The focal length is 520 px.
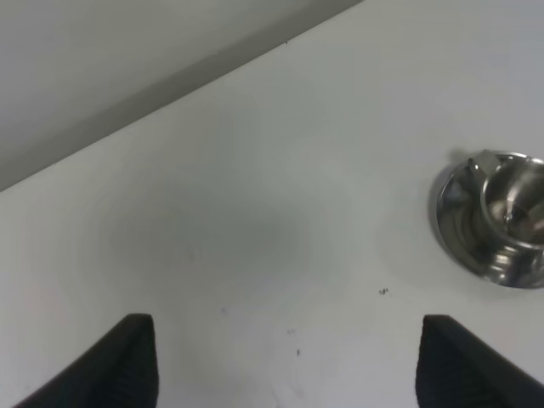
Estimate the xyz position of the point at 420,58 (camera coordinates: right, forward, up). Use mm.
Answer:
(111, 388, 107)

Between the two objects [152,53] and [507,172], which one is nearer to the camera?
[507,172]

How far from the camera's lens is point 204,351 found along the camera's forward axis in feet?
1.039

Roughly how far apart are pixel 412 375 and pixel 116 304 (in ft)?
0.613

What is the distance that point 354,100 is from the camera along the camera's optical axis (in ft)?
1.237

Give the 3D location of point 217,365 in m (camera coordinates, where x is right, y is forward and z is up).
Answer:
(-0.032, 0.314, -0.098)

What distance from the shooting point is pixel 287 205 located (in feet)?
1.146

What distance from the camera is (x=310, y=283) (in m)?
0.329

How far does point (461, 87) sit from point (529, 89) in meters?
0.047

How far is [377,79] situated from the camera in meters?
0.383

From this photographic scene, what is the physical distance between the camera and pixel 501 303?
31.9 centimetres

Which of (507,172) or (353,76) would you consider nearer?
(507,172)

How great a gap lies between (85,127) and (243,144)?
140 millimetres

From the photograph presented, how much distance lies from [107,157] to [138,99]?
7.4 centimetres

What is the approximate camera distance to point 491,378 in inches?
3.35

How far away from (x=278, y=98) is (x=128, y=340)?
0.987 feet

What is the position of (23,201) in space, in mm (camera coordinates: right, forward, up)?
(-171, 360, 0)

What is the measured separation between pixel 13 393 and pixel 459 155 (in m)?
0.323

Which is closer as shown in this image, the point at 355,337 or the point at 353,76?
the point at 355,337

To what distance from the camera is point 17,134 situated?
38.9cm

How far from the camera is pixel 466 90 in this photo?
1.232 ft
